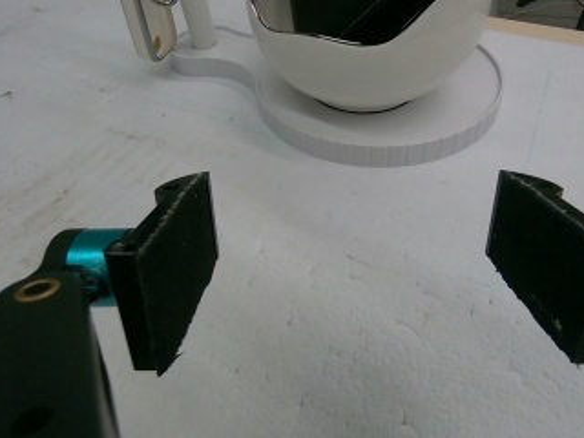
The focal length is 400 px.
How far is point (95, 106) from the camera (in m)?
0.283
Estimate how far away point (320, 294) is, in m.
0.176
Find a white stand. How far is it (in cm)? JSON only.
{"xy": [407, 135], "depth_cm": 22.7}
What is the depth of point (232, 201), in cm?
21.5
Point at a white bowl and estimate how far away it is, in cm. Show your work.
Position in the image: (362, 77)
Edge pixels: (265, 55), (468, 55)
Apparent span = 468 - 265 = 203 px
Actual span ≈ 10.7 cm
Distance from the camera = focal length · actual span / apparent span = 400 · 10.7 / 203 = 21.1 cm
